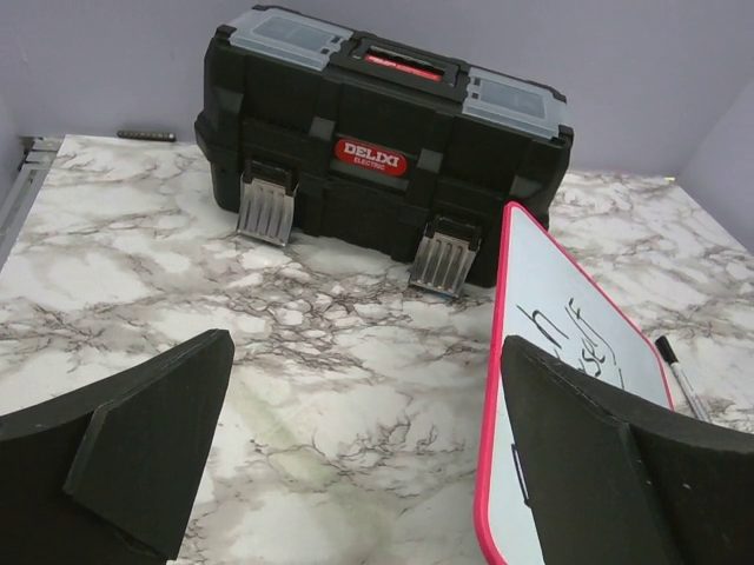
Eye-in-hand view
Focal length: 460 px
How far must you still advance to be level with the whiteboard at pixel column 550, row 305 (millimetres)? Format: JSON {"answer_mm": 165}
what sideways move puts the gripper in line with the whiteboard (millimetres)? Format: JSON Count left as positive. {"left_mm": -156}
